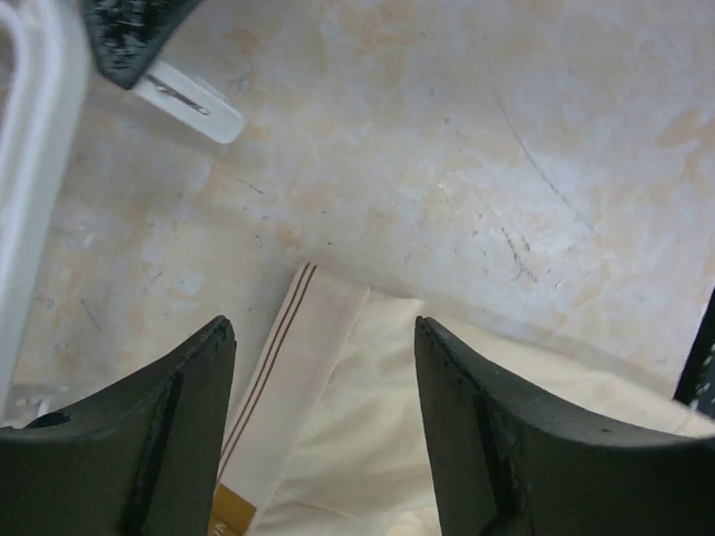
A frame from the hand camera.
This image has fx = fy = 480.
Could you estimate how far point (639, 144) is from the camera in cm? 26.0 centimetres
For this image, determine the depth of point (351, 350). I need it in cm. 23.3 centimetres
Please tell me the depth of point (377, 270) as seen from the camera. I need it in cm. 24.7 centimetres
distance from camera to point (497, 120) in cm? 25.9 centimetres
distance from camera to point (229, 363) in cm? 13.5 centimetres
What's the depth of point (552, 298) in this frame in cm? 24.9 centimetres
